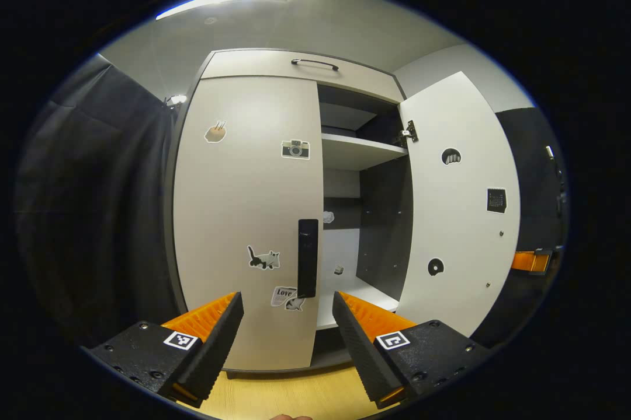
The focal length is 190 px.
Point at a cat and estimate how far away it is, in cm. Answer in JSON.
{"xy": [266, 261], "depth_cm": 29.4}
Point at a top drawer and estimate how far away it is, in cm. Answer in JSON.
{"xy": [354, 77], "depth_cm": 32.2}
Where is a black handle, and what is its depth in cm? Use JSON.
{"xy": [308, 223], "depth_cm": 26.5}
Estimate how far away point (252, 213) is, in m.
0.288
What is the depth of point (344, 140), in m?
0.355
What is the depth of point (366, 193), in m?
0.597
